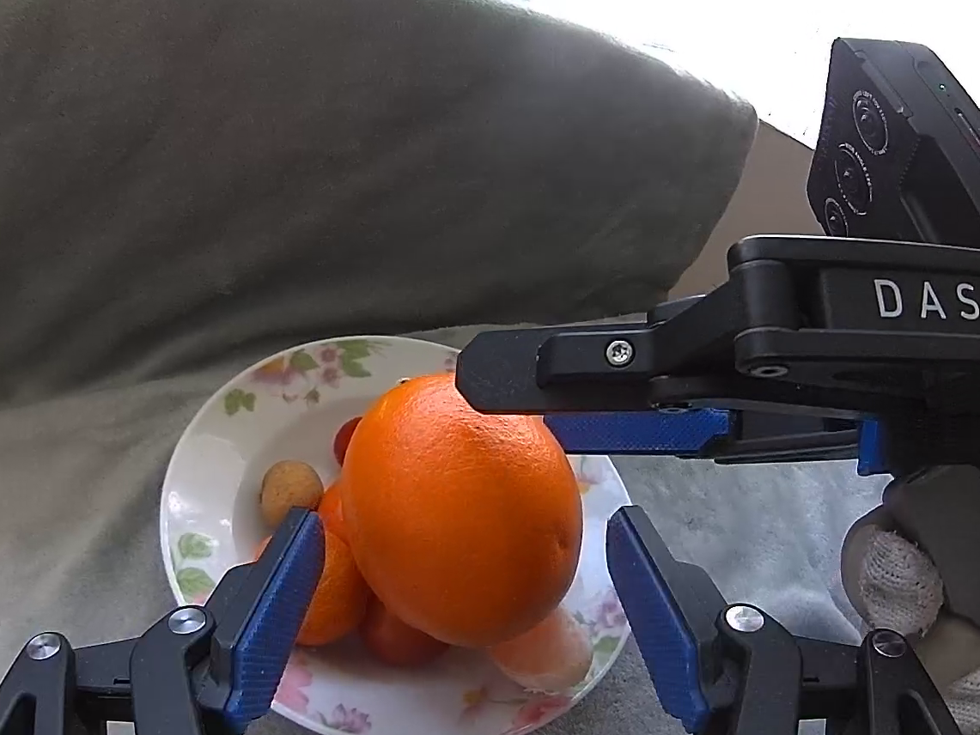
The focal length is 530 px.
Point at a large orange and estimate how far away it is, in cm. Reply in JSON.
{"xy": [459, 506], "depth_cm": 11.6}
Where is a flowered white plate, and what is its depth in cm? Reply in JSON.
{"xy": [288, 405], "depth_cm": 21.2}
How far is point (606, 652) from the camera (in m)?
0.156
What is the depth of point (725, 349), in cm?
7.6
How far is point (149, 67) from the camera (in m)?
0.157
